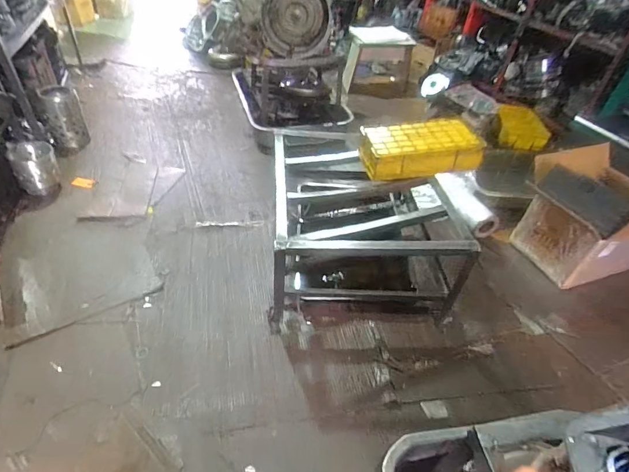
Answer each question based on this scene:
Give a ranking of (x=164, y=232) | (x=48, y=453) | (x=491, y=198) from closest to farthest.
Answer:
1. (x=48, y=453)
2. (x=164, y=232)
3. (x=491, y=198)

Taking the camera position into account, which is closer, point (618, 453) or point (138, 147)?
point (618, 453)

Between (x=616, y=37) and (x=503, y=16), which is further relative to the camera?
(x=503, y=16)

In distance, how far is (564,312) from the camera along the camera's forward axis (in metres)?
1.172

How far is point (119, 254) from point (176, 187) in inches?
16.52

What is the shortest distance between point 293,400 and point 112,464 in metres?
0.420

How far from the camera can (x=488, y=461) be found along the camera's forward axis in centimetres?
54.0

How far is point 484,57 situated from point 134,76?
7.192 feet

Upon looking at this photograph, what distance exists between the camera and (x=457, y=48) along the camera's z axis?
2.574m

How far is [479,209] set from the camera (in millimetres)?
1425

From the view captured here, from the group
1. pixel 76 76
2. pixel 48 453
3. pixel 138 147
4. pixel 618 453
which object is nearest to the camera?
pixel 618 453

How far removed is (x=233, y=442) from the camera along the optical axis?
34.06 inches

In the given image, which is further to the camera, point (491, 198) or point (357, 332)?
point (491, 198)

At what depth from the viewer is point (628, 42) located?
1793 millimetres

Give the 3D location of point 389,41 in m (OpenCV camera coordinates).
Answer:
(0.448, -1.180, 2.359)

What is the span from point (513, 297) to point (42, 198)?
169.6cm

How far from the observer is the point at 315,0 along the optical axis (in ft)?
5.572

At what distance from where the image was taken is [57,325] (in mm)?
1022

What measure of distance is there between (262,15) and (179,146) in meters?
0.720

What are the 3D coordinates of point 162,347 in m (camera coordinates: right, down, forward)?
(-0.417, 0.304, 1.006)

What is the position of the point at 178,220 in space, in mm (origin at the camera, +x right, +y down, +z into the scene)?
(-504, -59, 1372)

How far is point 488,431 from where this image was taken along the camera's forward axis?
0.563 metres

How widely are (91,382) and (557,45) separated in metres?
2.498
